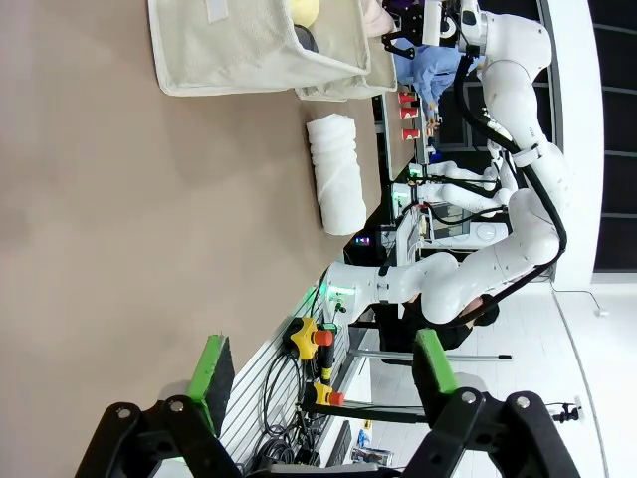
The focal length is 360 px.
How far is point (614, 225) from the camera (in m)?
3.143
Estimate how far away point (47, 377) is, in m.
0.186
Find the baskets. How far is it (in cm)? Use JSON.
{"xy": [249, 55], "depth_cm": 25.9}
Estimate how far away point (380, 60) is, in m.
0.732
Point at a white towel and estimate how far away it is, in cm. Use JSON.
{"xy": [335, 177], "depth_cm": 59.6}
